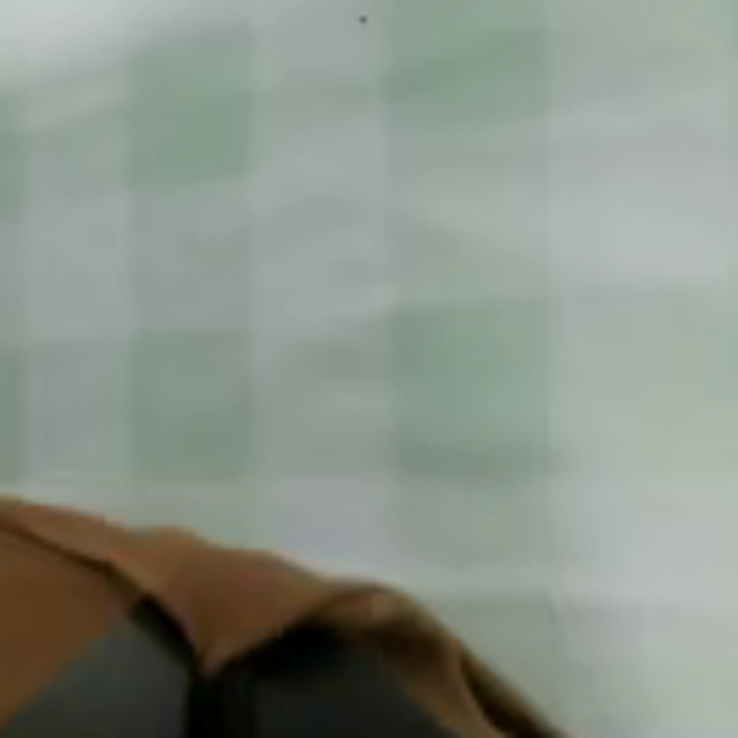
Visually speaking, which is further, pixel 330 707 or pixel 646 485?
pixel 646 485

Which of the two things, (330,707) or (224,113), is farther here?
(224,113)

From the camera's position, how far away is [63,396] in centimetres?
35.6

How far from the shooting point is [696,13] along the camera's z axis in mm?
277

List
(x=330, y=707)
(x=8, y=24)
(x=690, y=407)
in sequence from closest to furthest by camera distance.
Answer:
(x=330, y=707) < (x=690, y=407) < (x=8, y=24)

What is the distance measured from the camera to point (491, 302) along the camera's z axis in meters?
0.296

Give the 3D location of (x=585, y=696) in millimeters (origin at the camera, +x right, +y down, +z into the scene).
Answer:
(46, 70, 283)

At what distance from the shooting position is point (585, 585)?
11.19 inches

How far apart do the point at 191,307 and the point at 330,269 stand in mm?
43

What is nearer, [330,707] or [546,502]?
[330,707]

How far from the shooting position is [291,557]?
1.044 ft

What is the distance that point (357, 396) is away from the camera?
1.022 ft

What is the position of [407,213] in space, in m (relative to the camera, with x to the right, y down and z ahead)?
(0.009, -0.037, 0.307)

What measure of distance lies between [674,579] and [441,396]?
6.5 centimetres

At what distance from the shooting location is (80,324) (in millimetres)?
354

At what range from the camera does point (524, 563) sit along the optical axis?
29.1cm

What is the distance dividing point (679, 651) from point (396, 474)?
0.073 m

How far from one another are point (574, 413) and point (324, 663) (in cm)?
14.4

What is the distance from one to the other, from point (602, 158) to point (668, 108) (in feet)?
0.055

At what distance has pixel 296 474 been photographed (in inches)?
12.55

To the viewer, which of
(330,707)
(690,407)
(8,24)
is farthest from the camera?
(8,24)

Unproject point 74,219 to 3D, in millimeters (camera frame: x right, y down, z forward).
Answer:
(-83, -43, 355)
